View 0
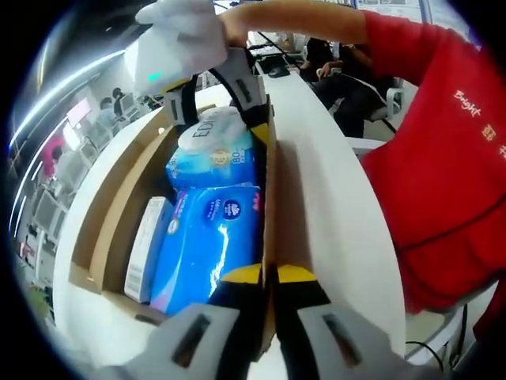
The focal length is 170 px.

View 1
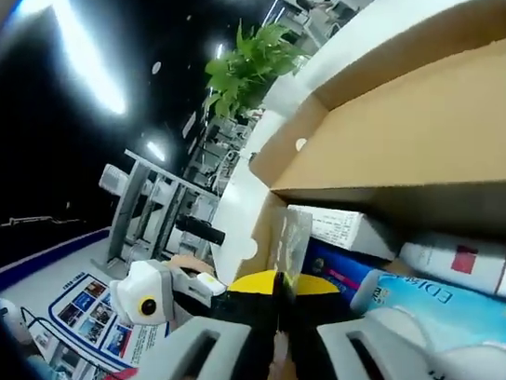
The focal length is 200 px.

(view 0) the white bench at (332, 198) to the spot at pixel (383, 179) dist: 10.9 centimetres
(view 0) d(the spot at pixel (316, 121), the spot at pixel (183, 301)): 36.9 centimetres
